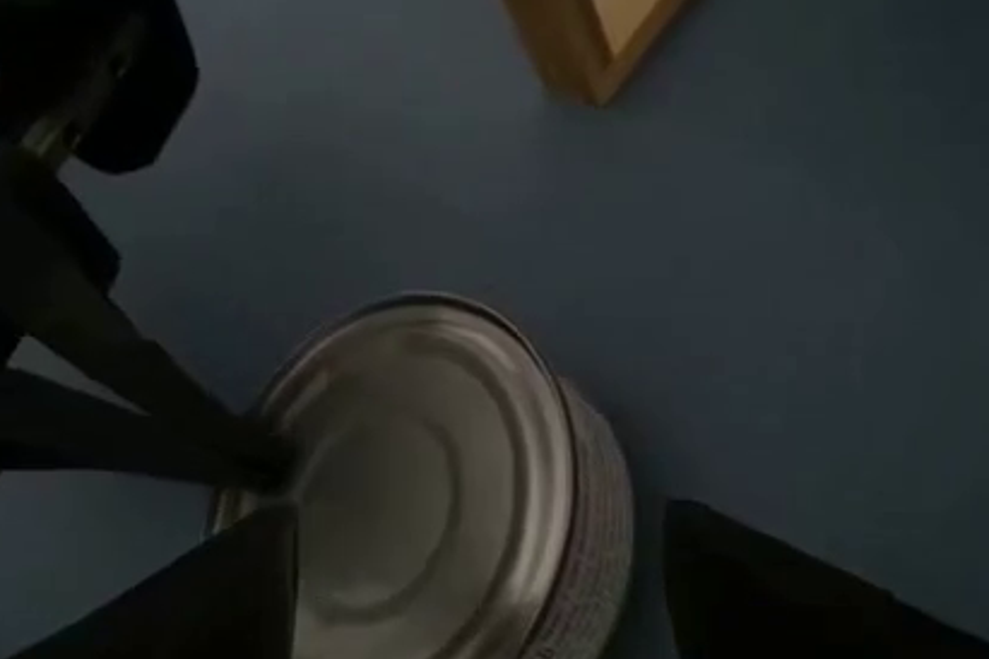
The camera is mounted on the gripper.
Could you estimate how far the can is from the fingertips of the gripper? 4.6 cm.
